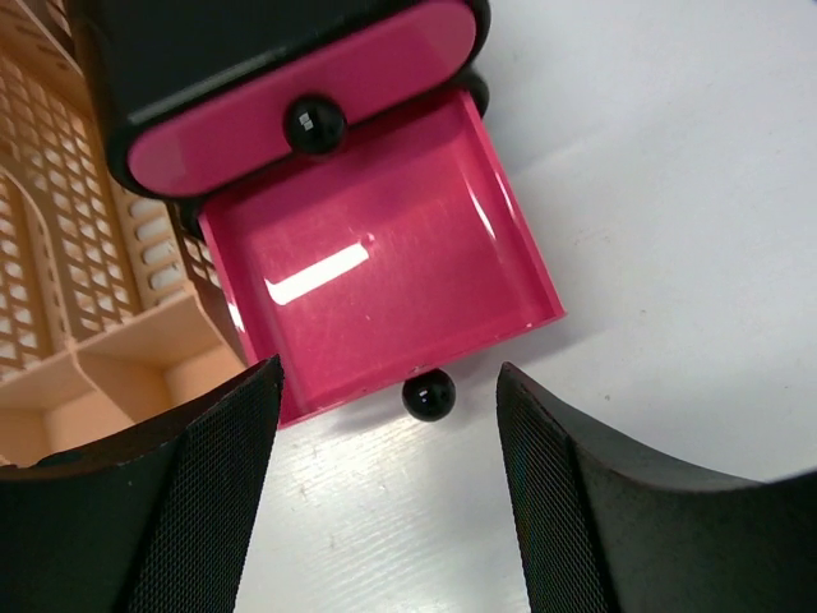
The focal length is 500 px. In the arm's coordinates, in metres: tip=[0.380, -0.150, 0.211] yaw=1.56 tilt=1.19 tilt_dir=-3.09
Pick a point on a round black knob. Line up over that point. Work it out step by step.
Round black knob: at (429, 395)
Spot straight below the gripper: (435, 413)
Offset right in the image ≈ -0.002 m
Offset up in the image ≈ 0.009 m
Image right, in the arm's axes = (cos(yaw), sin(yaw)) = (cos(1.56), sin(1.56)) = (0.011, 1.000)
Image up, in the arm's axes = (-sin(yaw), cos(yaw)) = (-1.000, 0.011)
Move = offset right · image right + offset up · image up = -0.002 · (0.011, 1.000) + 0.009 · (-1.000, 0.011) = (-0.009, -0.002) m
Goal = tip + move = (0.380, -0.150) + (-0.009, -0.002) = (0.371, -0.152) m
Distance to move = √((-0.009)² + (-0.002)²) = 0.009 m
Lined up already (within 0.02 m)? 0.009 < 0.02, so yes
